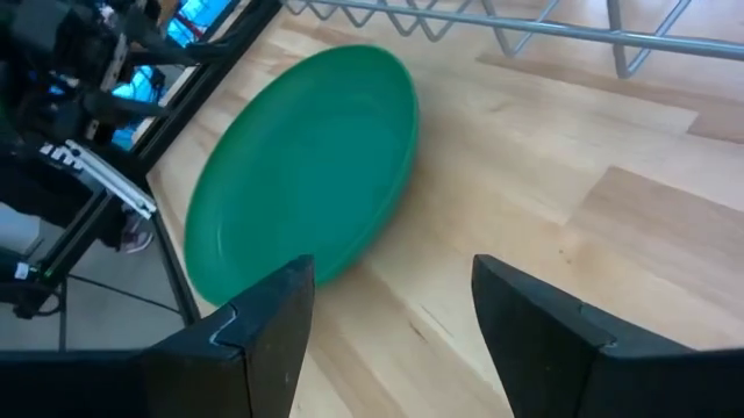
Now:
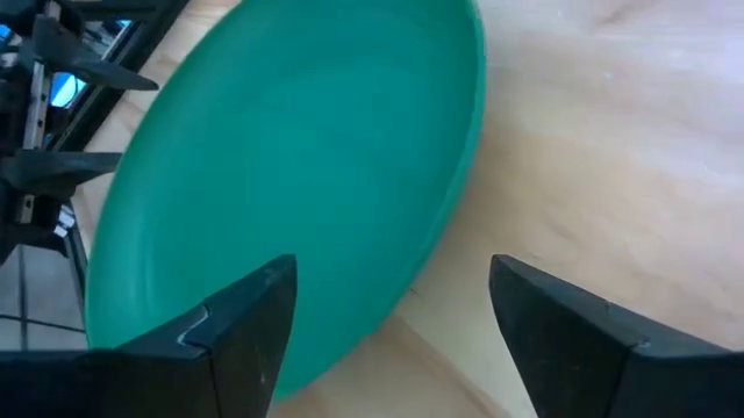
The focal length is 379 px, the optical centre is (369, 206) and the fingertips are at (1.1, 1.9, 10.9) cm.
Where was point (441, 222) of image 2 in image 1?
[384, 208]
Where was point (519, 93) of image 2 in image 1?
[440, 142]
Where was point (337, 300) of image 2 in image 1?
[336, 254]
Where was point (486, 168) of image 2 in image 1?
[418, 183]
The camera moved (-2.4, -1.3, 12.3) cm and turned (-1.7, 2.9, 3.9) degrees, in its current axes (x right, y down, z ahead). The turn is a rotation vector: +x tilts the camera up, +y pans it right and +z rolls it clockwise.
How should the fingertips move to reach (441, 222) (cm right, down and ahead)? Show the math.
In image 1: (384, 208)
Lens distortion: small
Corrected for the turn = (384, 208) rotated by (1.7, -2.9, -3.9) degrees = (365, 196)
Shift in x = 365 − 441 = -76 px
Pixels from centre = 365 − 369 = -4 px
Depth = (focal length × move right − pixels from centre × move ahead) ÷ shift = (379 × (-2.4) − (-4) × 12.3) ÷ (-76) = (-909.6 − (-49.2)) ÷ (-76) = -860.4 ÷ (-76) = 11.3 cm
Right of the camera = (x − centre x) × depth ÷ focal length = (441 − 369) × 11.3 ÷ 379 = 2.1 cm
Down from the camera = (y − centre y) × depth ÷ focal length = (222 − 206) × 11.3 ÷ 379 = 0.5 cm
From the fingertips = (right, down, depth) − fingertips = (2.1, 0.5, 11.3) − (1.1, 1.9, 10.9) = (1.0, -1.4, 0.4) cm
Is that point where the fingertips would close? maybe
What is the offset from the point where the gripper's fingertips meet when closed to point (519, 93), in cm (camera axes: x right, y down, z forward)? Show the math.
In image 1: (440, 142)
Lens distortion: small
Corrected for the turn = (440, 142) rotated by (1.7, -2.9, -3.9) degrees = (416, 127)
Shift in x = 416 − 519 = -103 px
Pixels from centre = 416 − 369 = 47 px
Depth = (focal length × move right − pixels from centre × move ahead) ÷ shift = (379 × (-2.4) − 47 × 12.3) ÷ (-103) = (-909.6 − 578.1) ÷ (-103) = -1487.7 ÷ (-103) = 14.4 cm
Right of the camera = (x − centre x) × depth ÷ focal length = (519 − 369) × 14.4 ÷ 379 = 5.7 cm
Down from the camera = (y − centre y) × depth ÷ focal length = (93 − 206) × 14.4 ÷ 379 = -4.3 cm
From the fingertips = (right, down, depth) − fingertips = (5.7, -4.3, 14.4) − (1.1, 1.9, 10.9) = (4.6, -6.2, 3.5) cm
Is that point where the fingertips would close? no
